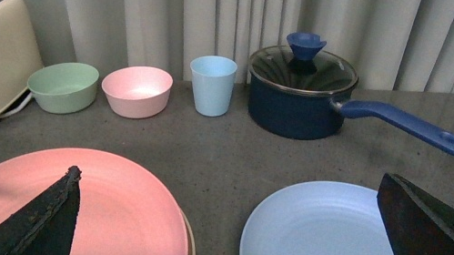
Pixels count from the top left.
Which lies at the greater depth: the blue cup or the pink bowl?
1. the blue cup
2. the pink bowl
2. the pink bowl
Can u tell how long the blue cup is
1. 20.2 cm
2. 5.4 cm
3. 10.5 cm
4. 38.9 cm
3. 10.5 cm
Between the dark blue lidded pot and the light blue plate, which is nearer the lens?
1. the light blue plate
2. the dark blue lidded pot
1. the light blue plate
Set the gripper width for the pink bowl: how wide is it?
1. 10.8 cm
2. 19.1 cm
3. 6.2 cm
4. 3.5 cm
1. 10.8 cm
